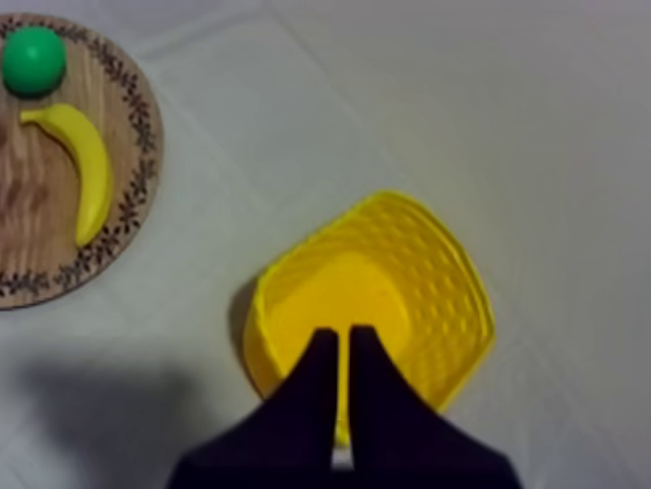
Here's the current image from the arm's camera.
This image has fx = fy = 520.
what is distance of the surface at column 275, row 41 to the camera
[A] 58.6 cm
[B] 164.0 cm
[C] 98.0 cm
A

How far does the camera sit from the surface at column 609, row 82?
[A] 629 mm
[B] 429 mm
B

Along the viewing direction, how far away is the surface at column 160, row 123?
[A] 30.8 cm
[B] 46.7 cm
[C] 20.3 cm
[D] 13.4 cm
B

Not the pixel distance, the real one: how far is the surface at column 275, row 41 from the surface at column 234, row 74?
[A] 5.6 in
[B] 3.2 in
B

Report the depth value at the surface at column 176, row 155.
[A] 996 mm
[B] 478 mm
B

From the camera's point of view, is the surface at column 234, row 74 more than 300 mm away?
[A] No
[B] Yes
B

